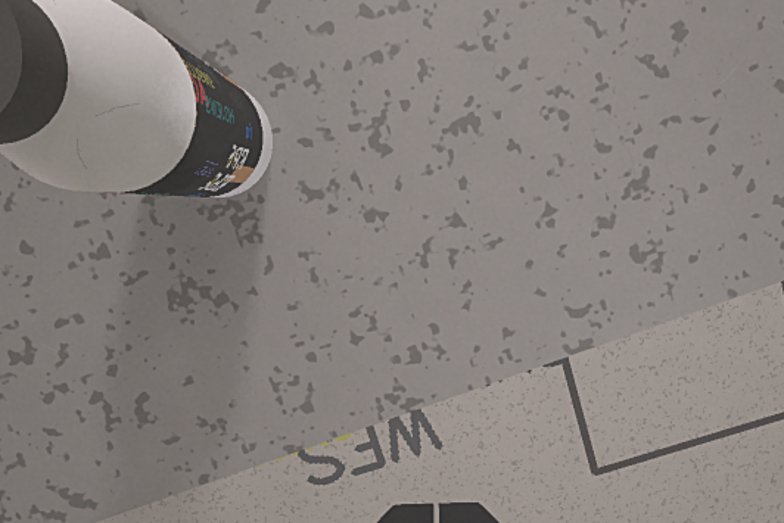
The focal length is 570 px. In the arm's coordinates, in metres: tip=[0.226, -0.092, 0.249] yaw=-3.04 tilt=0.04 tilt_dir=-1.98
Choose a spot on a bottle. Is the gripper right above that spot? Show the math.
Bottle: at (108, 99)
Spot straight below the gripper: (425, 331)
Error right in the picture ≈ -0.068 m
Error up in the picture ≈ 0.076 m
Picture right, in the arm's axes = (cos(yaw), sin(yaw)) = (cos(-3.04), sin(-3.04)) = (-0.995, -0.101)
Picture up, in the arm's axes = (-sin(yaw), cos(yaw)) = (0.101, -0.995)
Move = error right × picture right + error up × picture up = -0.068 × (-0.995, -0.101) + 0.076 × (0.101, -0.995) = (0.075, -0.069) m
Goal = tip + move = (0.226, -0.092) + (0.075, -0.069) = (0.301, -0.161) m
Length of the move = √(0.075² + (-0.069)²) = 0.102 m
Lined up (within 0.02 m)? 0.102 ≥ 0.02, so no
